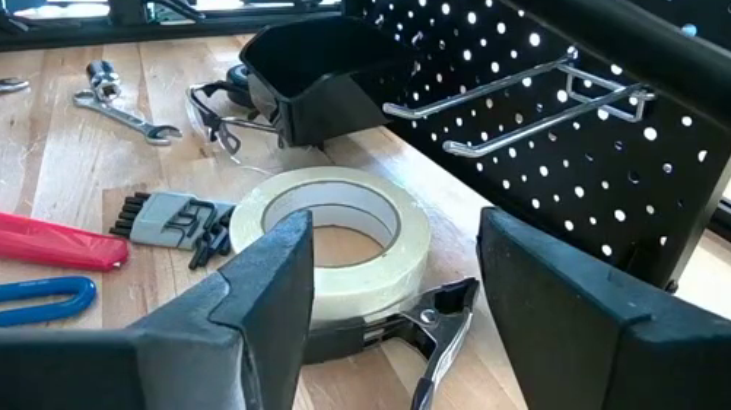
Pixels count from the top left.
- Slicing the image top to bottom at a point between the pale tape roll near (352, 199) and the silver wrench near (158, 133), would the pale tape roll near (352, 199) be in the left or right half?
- Right
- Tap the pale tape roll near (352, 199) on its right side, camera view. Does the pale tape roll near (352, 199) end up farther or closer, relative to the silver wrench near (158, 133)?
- Closer
